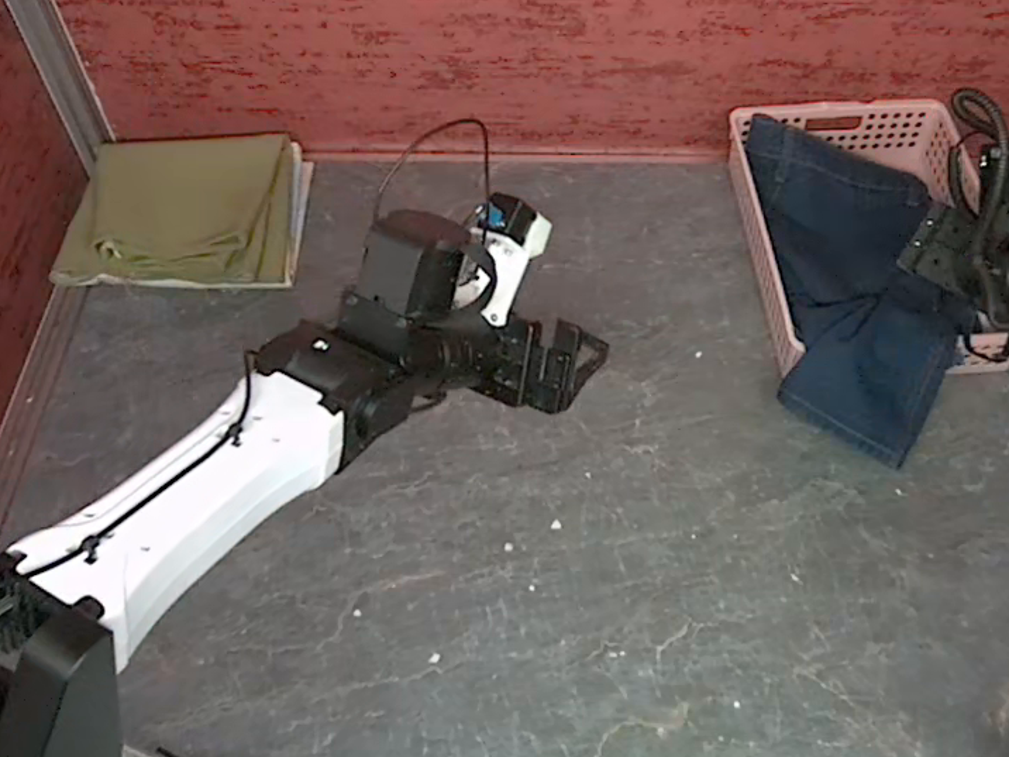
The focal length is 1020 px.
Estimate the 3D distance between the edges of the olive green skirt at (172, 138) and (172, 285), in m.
0.205
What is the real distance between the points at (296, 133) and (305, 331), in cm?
65.6
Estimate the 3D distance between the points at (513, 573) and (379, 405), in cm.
36.4
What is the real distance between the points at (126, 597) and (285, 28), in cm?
79.1
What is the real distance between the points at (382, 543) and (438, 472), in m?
0.085
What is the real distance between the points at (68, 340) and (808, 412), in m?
0.767
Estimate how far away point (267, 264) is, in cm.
110.0
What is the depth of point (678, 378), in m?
1.044
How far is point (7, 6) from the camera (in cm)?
106.4
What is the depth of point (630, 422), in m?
1.011
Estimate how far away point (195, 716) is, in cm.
83.4
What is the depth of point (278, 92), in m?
1.193
